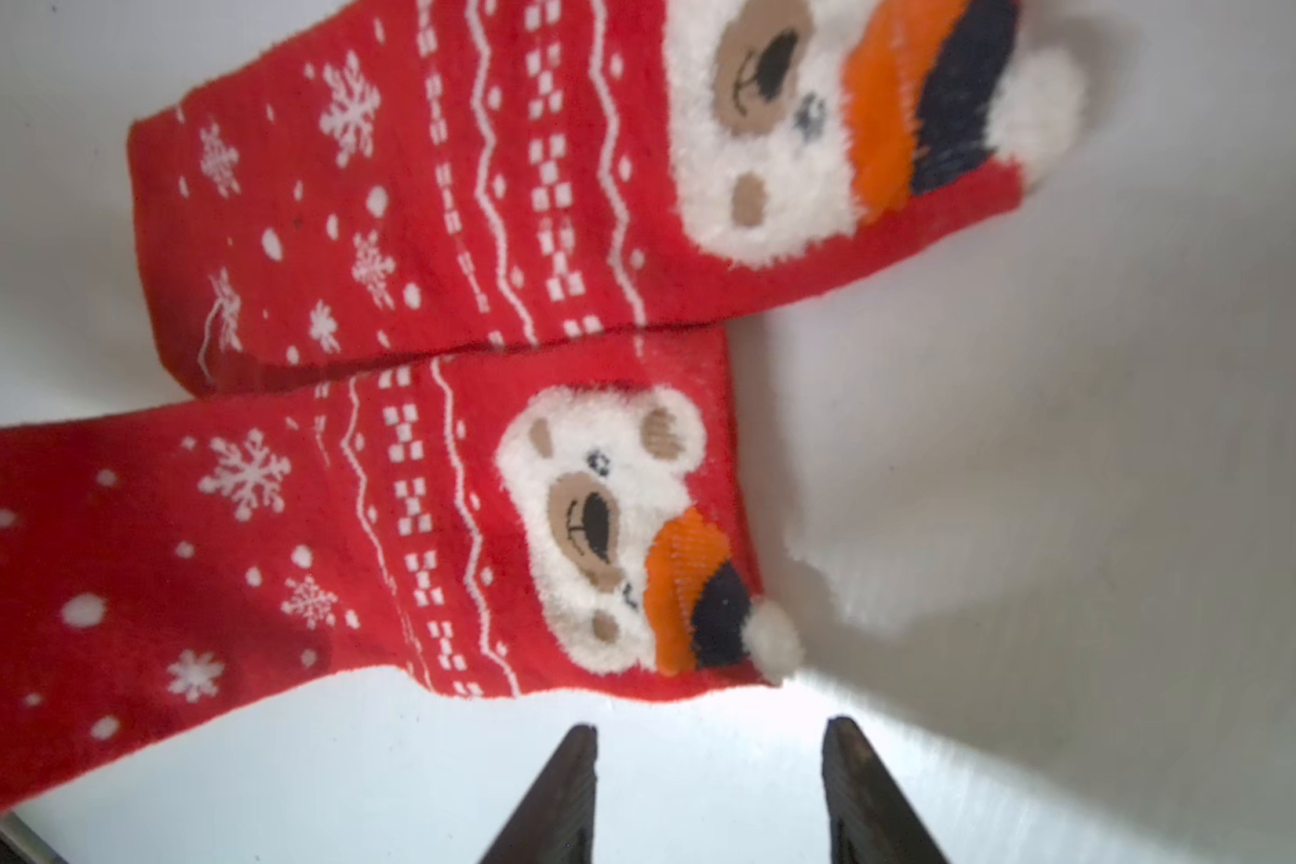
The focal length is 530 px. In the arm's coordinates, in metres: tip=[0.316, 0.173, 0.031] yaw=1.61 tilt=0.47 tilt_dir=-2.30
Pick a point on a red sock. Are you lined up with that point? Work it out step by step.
Red sock: at (482, 169)
Where the gripper would land: (733, 689)
Offset right in the picture ~ -0.050 m
Offset up in the picture ~ 0.103 m
Picture right, in the arm's axes = (cos(yaw), sin(yaw)) = (cos(1.61), sin(1.61)) = (-0.039, 0.999)
Picture up, in the arm's axes = (-sin(yaw), cos(yaw)) = (-0.999, -0.039)
Move = offset right * picture right + offset up * picture up = -0.050 * (-0.039, 0.999) + 0.103 * (-0.999, -0.039) = (-0.101, -0.054) m
Target = tip + move = (0.316, 0.173) + (-0.101, -0.054) = (0.215, 0.119) m
Length of the move = sqrt((-0.101)**2 + (-0.054)**2) = 0.115 m
Lined up (within 0.02 m)? 0.115 >= 0.02, so no
